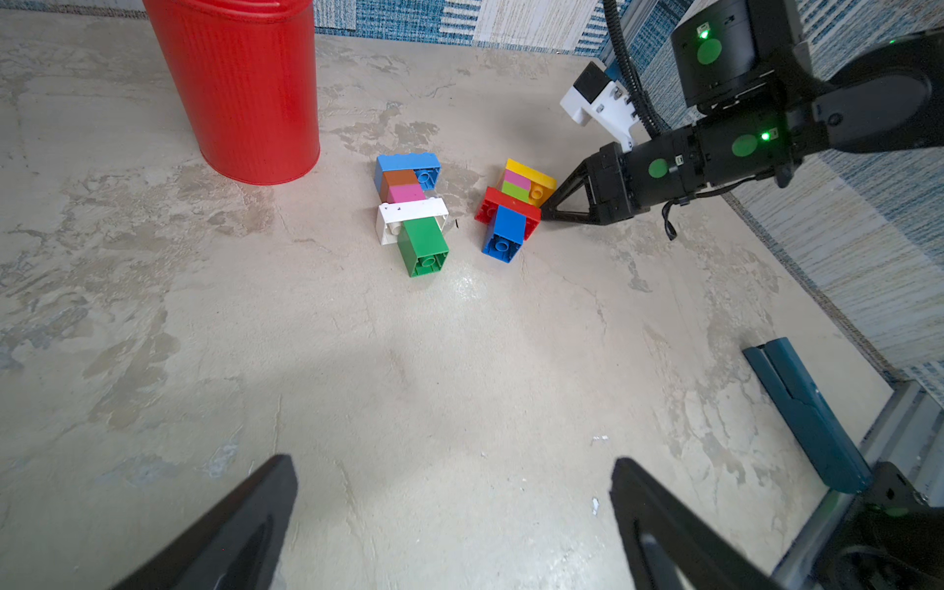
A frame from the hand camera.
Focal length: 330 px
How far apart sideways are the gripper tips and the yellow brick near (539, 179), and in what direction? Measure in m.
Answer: 0.097m to the right
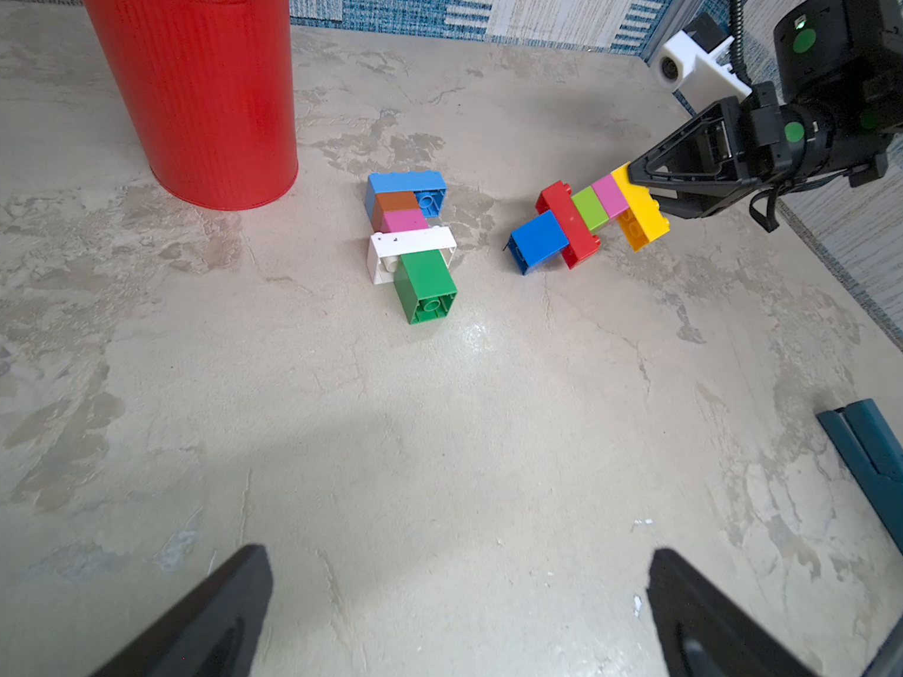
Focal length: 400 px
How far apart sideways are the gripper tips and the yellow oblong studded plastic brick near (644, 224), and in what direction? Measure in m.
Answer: 0.155m to the right
